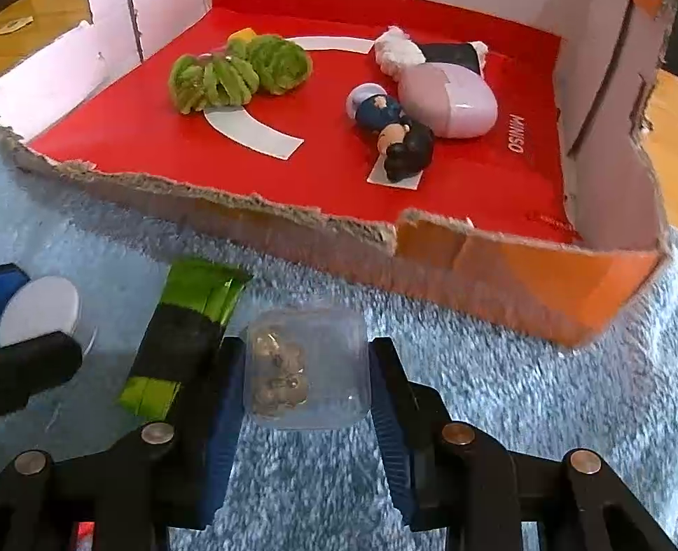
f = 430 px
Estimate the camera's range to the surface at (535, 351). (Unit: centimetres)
About 13.2 cm.

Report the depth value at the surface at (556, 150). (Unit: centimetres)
18.9 cm.

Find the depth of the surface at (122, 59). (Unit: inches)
That's 8.8 in.

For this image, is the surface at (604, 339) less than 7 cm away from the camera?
No.

